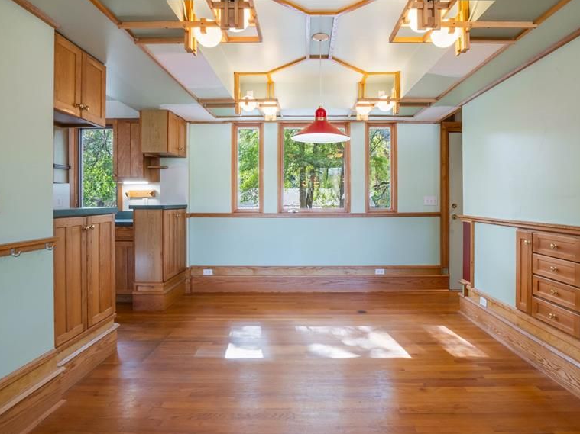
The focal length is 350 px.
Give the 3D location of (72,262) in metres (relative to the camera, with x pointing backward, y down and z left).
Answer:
(-2.49, 0.31, 1.51)

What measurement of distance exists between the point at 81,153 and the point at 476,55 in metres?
5.16

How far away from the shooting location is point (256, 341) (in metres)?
3.13

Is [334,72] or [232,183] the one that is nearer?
[334,72]

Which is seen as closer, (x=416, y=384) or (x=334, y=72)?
(x=416, y=384)

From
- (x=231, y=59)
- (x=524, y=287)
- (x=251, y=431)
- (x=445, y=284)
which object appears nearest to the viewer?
(x=251, y=431)

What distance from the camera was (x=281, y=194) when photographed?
4861 mm

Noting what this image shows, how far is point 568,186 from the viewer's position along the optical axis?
7.70 feet

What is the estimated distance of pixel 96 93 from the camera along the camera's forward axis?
108 inches

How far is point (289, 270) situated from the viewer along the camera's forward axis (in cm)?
485

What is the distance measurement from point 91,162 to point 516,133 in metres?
5.30

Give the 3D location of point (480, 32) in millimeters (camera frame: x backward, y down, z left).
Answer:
(-2223, -1225, -1262)

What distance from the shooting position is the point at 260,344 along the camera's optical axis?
3.06 m

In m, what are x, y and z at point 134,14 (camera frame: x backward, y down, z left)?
(-2.08, -1.22, 0.93)

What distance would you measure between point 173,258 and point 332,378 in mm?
2670

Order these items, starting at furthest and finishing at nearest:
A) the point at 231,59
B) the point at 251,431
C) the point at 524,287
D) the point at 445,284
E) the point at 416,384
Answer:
the point at 445,284
the point at 231,59
the point at 524,287
the point at 416,384
the point at 251,431

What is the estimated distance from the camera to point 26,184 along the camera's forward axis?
79.7 inches

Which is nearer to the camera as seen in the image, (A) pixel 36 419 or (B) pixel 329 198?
(A) pixel 36 419

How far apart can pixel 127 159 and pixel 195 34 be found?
3.21m

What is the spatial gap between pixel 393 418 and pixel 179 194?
12.7ft

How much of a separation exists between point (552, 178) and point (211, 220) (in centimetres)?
389

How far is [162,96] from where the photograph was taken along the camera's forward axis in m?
3.64

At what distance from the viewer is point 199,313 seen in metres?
3.96
